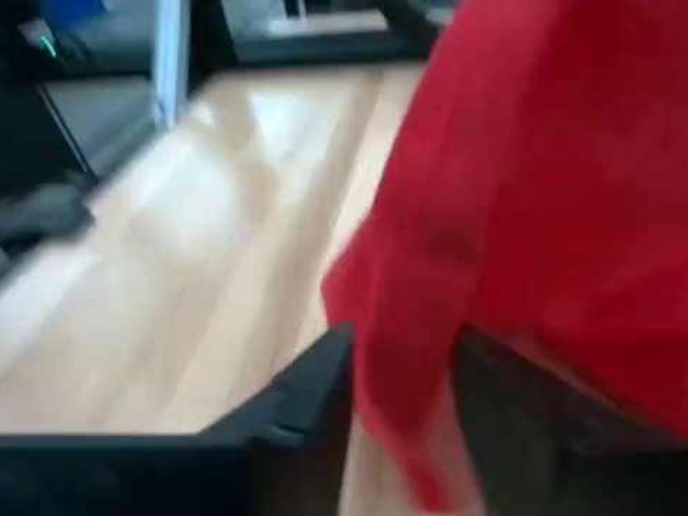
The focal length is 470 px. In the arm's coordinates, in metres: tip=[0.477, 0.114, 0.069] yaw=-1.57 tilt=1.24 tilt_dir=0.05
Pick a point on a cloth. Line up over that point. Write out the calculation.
Cloth: at (592, 221)
Where the gripper would land: (409, 339)
Error right in the picture ~ 0.059 m
Error up in the picture ~ 0.045 m
Picture right, in the arm's axes = (cos(yaw), sin(yaw)) = (cos(-1.57), sin(-1.57)) = (0.001, -1.000)
Picture up, in the arm's axes = (-sin(yaw), cos(yaw)) = (1.000, 0.001)
Move = error right * picture right + error up * picture up = 0.059 * (0.001, -1.000) + 0.045 * (1.000, 0.001) = (0.045, -0.059) m
Target = tip + move = (0.477, 0.114) + (0.045, -0.059) = (0.522, 0.055) m
Length of the move = sqrt(0.045**2 + (-0.059)**2) = 0.074 m
Lined up before moving (within 0.02 m)? 0.074 >= 0.02, so no
